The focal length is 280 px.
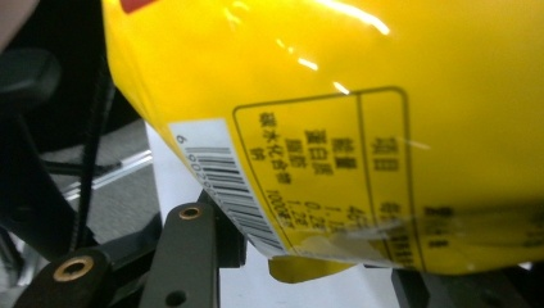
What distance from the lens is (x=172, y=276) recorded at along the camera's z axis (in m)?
0.062

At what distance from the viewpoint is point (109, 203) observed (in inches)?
43.30

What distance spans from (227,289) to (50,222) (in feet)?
0.828

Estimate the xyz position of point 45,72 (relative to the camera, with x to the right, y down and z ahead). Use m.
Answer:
(-0.161, -0.058, 0.197)

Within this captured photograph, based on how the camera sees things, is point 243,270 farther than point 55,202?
No

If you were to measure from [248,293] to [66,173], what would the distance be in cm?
124.9

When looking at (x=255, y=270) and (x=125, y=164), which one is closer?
(x=255, y=270)

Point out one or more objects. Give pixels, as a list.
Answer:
- pouch (321, 128)

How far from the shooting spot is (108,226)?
103.0 centimetres

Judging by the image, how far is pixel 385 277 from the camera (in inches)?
5.82

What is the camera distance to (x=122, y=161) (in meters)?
1.239

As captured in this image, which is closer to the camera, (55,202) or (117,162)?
(55,202)

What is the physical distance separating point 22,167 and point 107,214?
94.7 cm

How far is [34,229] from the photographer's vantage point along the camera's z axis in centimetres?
29.2

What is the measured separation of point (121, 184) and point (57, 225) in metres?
0.931

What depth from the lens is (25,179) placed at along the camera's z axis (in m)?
0.250

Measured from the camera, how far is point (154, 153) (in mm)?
251

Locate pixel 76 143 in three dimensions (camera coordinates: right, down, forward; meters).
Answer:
(-0.840, -0.045, 1.191)
